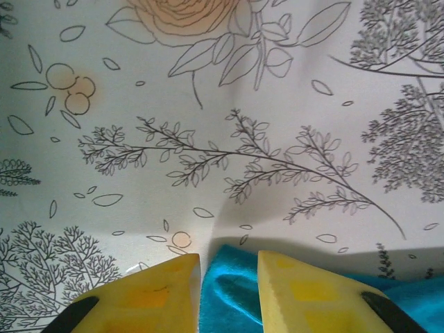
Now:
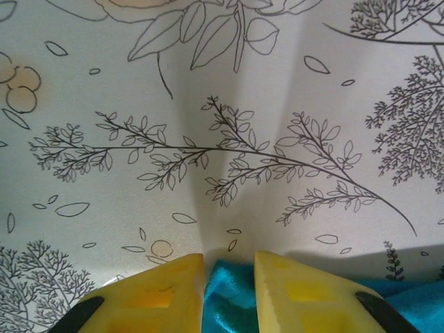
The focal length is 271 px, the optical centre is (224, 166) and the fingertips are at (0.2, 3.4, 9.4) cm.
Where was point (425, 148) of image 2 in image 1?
[412, 161]
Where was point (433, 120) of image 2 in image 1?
[418, 138]
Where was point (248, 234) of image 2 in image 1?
[258, 230]
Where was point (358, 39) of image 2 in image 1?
[356, 69]
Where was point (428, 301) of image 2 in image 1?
[415, 296]
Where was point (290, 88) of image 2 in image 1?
[299, 105]
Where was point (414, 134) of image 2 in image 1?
[402, 149]
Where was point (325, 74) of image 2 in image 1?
[328, 95]
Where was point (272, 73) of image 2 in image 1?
[286, 92]
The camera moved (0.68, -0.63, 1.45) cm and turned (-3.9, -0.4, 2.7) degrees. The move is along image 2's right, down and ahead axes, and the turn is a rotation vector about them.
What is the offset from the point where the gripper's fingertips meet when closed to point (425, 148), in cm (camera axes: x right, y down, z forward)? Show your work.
In image 1: (412, 161)
Lens distortion: small
Corrected for the turn = (412, 161) rotated by (3.9, 0.4, -2.7) degrees = (415, 133)
Shift in y = 133 - 148 = -15 px
Pixels from centre = 133 - 166 = -33 px
Depth = (focal length · move down - pixels from centre · move ahead) / shift = (271 · (-0.63) - (-33) · 1.45) / (-15) = (-170.73 - (-47.85)) / (-15) = -122.88 / (-15) = 8.2 cm
Right of the camera = (x - centre x) · depth / focal length = (425 - 224) · 8.2 / 271 = 6.1 cm
Down from the camera = (y - centre y) · depth / focal length = (148 - 166) · 8.2 / 271 = -0.5 cm
From the fingertips = (right, down, depth) - fingertips = (6.1, -0.5, 8.2) - (0.2, 3.4, 9.4) = (5.9, -3.9, -1.2) cm
Between the fingers? no
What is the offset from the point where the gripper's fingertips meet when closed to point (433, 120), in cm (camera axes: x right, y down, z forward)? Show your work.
In image 1: (418, 138)
Lens distortion: small
Corrected for the turn = (418, 138) rotated by (3.9, 0.4, -2.7) degrees = (421, 110)
Shift in x = 421 - 433 = -12 px
Pixels from centre = 421 - 224 = 197 px
Depth = (focal length · move right - pixels from centre · move ahead) / shift = (271 · 0.68 - 197 · 1.45) / (-12) = (184.28 - 285.65) / (-12) = -101.37 / (-12) = 8.4 cm
Right of the camera = (x - centre x) · depth / focal length = (433 - 224) · 8.4 / 271 = 6.5 cm
Down from the camera = (y - centre y) · depth / focal length = (120 - 166) · 8.4 / 271 = -1.4 cm
From the fingertips = (right, down, depth) - fingertips = (6.5, -1.4, 8.4) - (0.2, 3.4, 9.4) = (6.3, -4.8, -1.0) cm
Between the fingers? no
